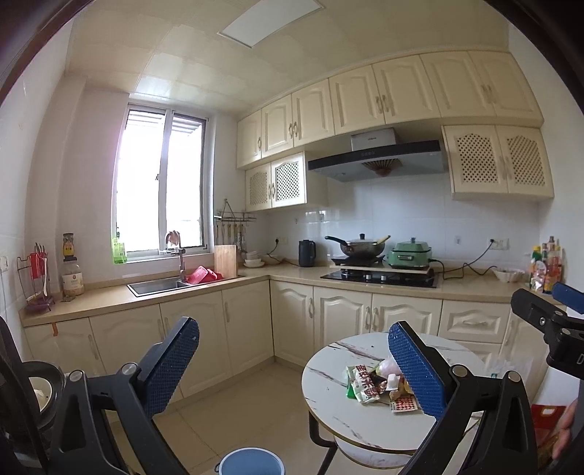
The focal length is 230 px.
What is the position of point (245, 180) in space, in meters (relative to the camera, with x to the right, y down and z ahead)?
(-0.563, -0.816, 2.616)

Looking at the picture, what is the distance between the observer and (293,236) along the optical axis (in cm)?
264.6

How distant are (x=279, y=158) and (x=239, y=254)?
110.1 cm

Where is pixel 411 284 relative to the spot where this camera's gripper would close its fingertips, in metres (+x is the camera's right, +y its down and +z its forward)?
(0.749, 0.174, 1.259)

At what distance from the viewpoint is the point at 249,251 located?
2.588 metres

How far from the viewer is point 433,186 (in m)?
1.650

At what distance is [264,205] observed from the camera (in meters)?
2.462

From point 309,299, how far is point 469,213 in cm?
146.1

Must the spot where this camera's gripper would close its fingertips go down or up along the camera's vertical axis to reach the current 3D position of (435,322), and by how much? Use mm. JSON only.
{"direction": "down", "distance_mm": 395}

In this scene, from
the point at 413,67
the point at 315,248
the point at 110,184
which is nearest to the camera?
the point at 413,67

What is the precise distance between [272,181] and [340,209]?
0.742 meters

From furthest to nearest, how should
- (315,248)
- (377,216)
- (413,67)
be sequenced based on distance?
(315,248) → (377,216) → (413,67)

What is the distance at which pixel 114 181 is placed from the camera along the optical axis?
1.527 metres

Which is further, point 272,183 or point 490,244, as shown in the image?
point 272,183

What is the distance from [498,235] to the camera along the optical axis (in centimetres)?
132.1

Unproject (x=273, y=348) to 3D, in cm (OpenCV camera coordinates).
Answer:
(-20.3, 93.5, 217.0)

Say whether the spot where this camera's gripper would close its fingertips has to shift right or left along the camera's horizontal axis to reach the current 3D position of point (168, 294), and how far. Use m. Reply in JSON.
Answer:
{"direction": "left", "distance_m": 0.815}

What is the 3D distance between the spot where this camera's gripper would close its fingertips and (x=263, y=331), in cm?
205.8

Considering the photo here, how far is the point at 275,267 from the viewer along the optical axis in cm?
233.1

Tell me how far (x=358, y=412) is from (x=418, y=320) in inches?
43.15

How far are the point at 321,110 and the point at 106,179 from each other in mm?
1876

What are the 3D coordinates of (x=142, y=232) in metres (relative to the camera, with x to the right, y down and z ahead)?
(-1.377, -0.174, 1.829)

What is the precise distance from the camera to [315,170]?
5.987ft

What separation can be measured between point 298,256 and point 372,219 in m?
0.931

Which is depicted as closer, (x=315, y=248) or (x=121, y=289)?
(x=121, y=289)

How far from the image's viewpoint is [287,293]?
199.5 centimetres
